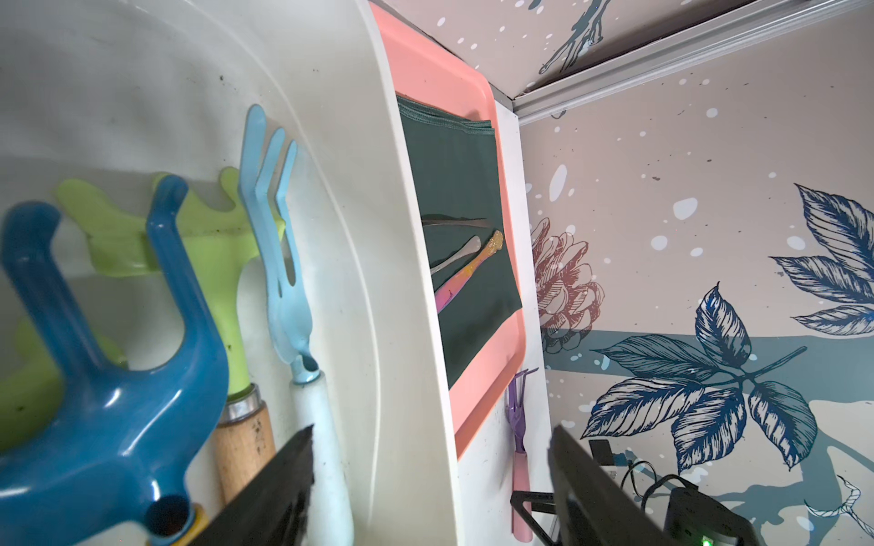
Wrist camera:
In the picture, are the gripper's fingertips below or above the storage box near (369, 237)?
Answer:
The gripper's fingertips appear below the storage box near (369, 237) in the picture.
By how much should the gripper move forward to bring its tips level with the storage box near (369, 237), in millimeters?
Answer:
96 mm along the approach axis.
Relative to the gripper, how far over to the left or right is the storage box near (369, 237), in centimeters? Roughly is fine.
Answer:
For the storage box near (369, 237): 3 cm to the left.
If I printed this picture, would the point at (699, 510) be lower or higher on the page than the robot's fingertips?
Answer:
The point at (699, 510) is lower in the picture.
